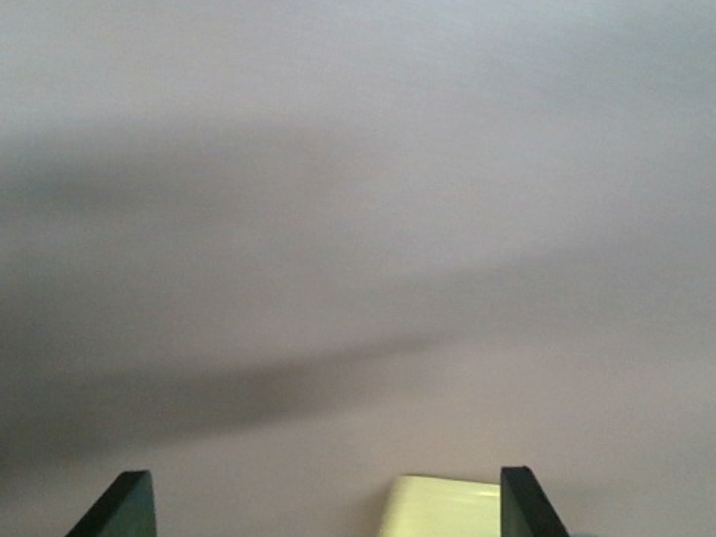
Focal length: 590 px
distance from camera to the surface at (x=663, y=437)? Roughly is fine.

28 cm or so.

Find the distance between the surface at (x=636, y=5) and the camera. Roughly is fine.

22 cm, roughly.

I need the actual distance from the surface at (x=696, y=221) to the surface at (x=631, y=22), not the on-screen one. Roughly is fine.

Close to 9 cm.

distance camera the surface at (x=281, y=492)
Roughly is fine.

I'd say 27 cm.

